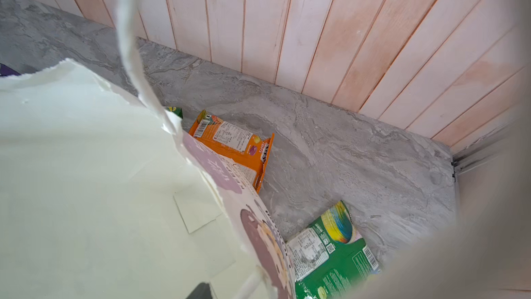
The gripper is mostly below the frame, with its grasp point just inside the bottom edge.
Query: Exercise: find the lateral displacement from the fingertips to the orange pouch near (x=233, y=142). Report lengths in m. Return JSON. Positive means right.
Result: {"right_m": -0.102}
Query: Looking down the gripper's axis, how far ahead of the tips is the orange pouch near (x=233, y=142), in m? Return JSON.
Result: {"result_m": 0.316}
